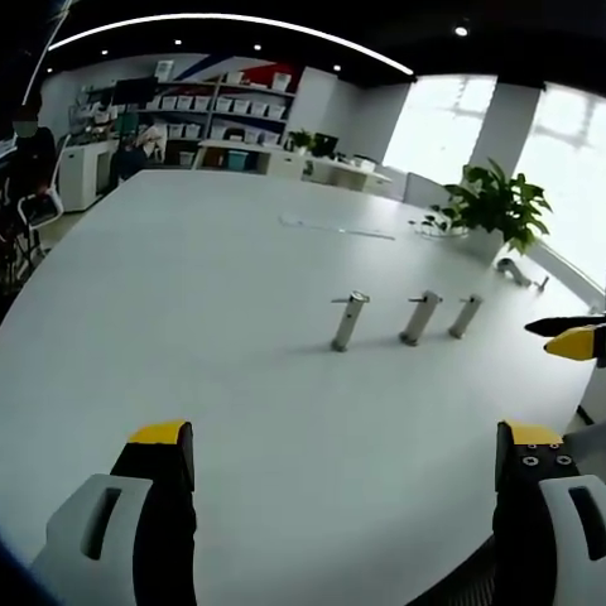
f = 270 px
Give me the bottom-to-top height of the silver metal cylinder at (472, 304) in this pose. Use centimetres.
It stands 6.3 cm high.
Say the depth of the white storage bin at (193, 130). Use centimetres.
Roughly 354.1 cm from the viewpoint.
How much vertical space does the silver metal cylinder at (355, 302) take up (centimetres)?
I'd say 6.3 cm.
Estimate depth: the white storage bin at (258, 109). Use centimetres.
375.5 cm, roughly.
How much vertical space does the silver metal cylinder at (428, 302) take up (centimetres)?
Its top is 6.5 cm up.
